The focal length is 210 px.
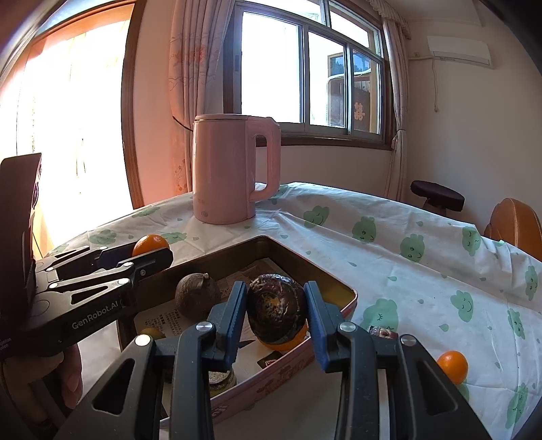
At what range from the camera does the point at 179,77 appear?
0.678m

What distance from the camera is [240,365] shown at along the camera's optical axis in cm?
15.2

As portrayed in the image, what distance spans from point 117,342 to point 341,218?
38.8 cm

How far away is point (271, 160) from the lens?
0.361m

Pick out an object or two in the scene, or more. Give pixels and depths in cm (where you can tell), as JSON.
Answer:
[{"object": "dark wrinkled fruit", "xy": [276, 306], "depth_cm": 10.1}, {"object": "orange", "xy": [286, 344]}, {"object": "dark stool", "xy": [437, 196], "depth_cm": 139.4}, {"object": "brown fruit", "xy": [197, 295], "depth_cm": 17.7}]

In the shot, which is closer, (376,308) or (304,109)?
(376,308)

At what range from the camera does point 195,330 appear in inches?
2.85

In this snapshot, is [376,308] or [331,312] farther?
[376,308]

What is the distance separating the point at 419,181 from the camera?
65.50 inches

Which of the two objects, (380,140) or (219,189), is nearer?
(219,189)

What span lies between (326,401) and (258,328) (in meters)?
0.097

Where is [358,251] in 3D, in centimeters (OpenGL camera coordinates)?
(13.3, -2.9, -30.5)

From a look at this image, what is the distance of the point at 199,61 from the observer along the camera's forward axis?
2.197 ft

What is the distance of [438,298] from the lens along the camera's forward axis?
0.203 metres

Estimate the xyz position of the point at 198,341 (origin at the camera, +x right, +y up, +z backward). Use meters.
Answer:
(-0.028, -0.041, -0.067)

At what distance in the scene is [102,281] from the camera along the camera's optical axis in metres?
0.096

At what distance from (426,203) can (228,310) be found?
6.943 feet

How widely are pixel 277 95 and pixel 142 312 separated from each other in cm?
140.6
